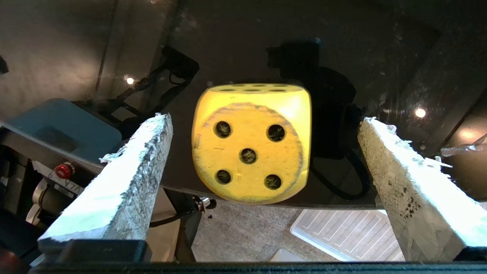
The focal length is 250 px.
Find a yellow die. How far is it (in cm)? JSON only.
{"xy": [251, 135], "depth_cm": 11.0}
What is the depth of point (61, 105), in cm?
18.3
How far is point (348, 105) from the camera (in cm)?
14.6
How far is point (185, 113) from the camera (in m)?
0.167
